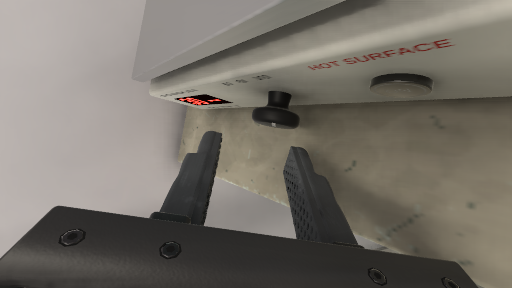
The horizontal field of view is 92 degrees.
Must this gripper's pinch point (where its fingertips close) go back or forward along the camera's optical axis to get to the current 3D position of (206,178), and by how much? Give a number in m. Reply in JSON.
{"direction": "back", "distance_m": 0.049}

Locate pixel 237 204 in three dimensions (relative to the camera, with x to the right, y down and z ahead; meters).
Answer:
(-0.033, 0.108, 0.439)

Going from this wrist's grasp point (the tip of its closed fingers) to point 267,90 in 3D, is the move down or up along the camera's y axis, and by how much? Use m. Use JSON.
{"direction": "up", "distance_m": 0.038}

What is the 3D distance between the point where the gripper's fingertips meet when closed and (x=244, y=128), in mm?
91

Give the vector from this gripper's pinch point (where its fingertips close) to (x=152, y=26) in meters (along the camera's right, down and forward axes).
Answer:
(-0.085, -0.104, 0.054)

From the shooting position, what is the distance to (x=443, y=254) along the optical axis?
0.356 feet

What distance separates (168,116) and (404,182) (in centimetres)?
30.7

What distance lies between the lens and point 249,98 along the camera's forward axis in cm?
18.4

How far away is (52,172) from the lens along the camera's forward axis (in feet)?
0.91

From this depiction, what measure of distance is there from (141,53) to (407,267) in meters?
0.24

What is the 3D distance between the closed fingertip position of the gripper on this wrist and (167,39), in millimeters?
96

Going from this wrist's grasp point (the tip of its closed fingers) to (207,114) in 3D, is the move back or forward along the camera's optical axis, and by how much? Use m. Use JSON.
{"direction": "forward", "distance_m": 0.155}

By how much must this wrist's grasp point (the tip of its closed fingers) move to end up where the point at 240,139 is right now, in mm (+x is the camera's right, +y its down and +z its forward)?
(-14, -10, 90)

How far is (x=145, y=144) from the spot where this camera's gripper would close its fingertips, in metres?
0.23

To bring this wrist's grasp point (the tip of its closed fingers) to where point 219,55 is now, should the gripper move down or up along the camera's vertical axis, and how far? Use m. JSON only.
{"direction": "up", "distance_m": 0.058}

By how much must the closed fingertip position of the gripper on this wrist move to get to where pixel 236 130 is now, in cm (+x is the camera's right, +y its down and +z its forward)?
(-1.9, -1.9, 9.8)

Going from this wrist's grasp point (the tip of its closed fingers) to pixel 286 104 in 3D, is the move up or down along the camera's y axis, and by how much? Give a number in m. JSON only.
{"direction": "up", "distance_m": 0.030}

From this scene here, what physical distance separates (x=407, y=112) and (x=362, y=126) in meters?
0.03

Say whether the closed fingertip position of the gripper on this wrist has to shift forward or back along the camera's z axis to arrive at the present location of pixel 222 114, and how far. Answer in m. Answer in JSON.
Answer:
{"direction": "forward", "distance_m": 0.126}

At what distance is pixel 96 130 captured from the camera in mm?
299
